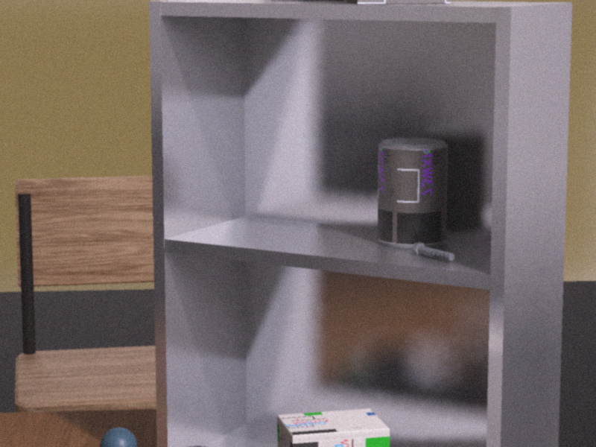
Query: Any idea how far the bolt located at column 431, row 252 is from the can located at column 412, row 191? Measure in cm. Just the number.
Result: 8
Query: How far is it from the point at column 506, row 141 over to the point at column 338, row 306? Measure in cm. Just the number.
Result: 39
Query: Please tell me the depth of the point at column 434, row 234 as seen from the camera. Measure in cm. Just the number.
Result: 158
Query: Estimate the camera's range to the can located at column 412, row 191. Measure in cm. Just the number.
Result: 156
